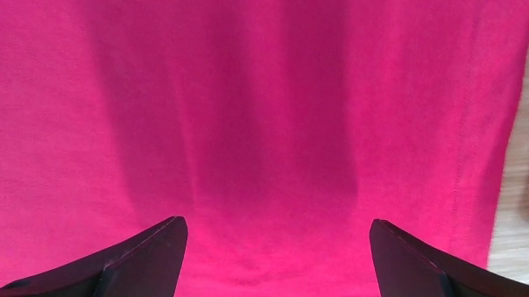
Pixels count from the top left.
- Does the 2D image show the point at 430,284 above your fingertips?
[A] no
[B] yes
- A
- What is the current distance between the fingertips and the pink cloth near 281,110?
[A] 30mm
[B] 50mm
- B
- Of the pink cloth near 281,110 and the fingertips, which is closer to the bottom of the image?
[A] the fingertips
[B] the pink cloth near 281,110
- A
